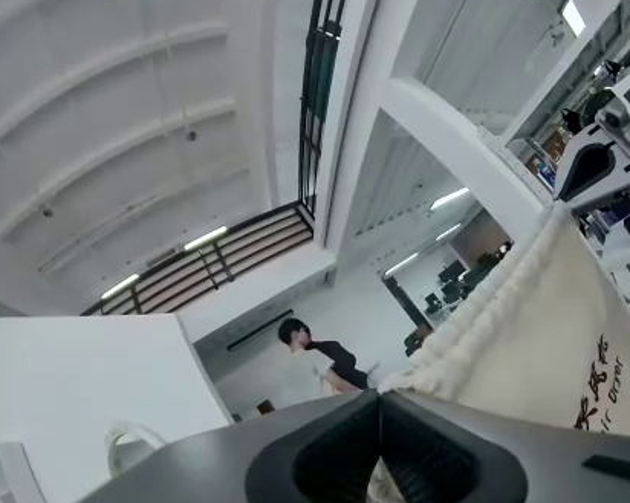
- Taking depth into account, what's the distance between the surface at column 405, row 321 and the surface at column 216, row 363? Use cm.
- 355.6cm
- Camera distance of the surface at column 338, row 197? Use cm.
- 247.0cm
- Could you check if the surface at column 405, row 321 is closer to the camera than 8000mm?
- yes
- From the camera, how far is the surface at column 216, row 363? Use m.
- 3.678m
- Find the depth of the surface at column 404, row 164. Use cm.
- 269.5cm
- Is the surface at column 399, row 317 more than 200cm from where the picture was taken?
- yes
